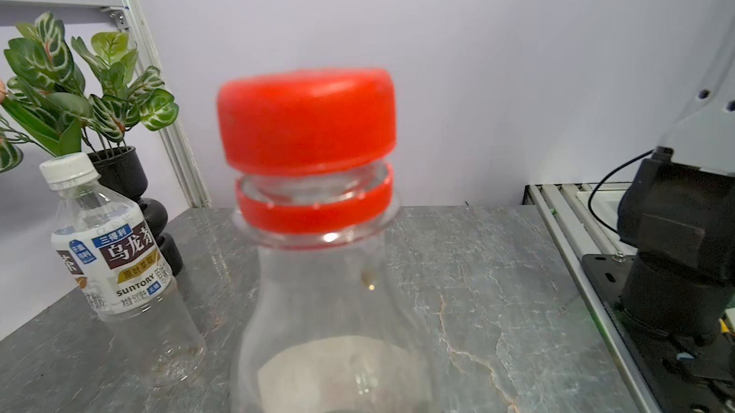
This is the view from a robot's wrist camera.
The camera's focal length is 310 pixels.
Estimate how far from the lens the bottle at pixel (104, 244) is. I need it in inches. It's roughly 9.2 inches from the lens.
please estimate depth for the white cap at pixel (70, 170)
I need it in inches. It's about 8.8 inches away.
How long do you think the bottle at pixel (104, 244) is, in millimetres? I'd say 213 millimetres.
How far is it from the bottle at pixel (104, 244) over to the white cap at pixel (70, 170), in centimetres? About 5.3 centimetres, straight-line.
